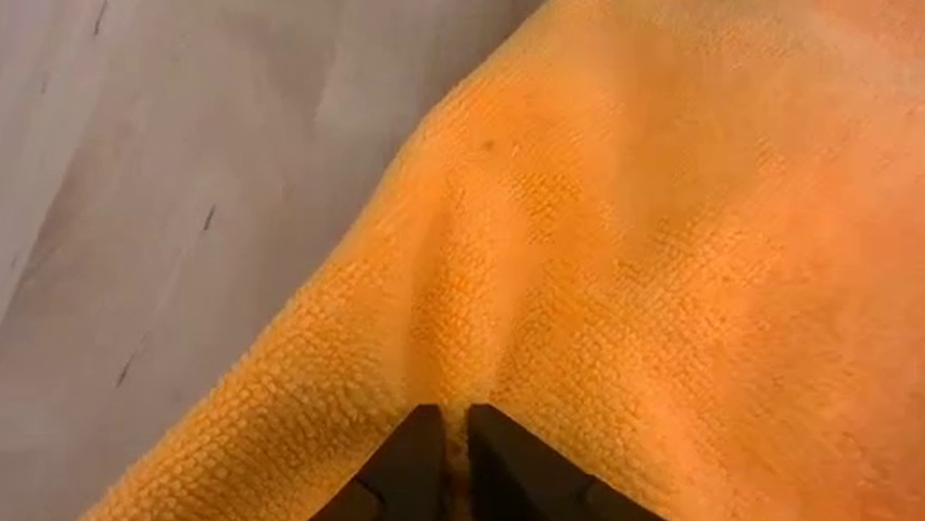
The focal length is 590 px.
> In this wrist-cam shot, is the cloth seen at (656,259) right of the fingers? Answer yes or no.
Yes.
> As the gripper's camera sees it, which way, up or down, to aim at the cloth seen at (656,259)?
Up.
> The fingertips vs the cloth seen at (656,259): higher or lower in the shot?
Lower.
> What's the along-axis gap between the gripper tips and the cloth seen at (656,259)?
0.024 metres.
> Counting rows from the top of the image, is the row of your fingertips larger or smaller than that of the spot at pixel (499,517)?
Smaller.
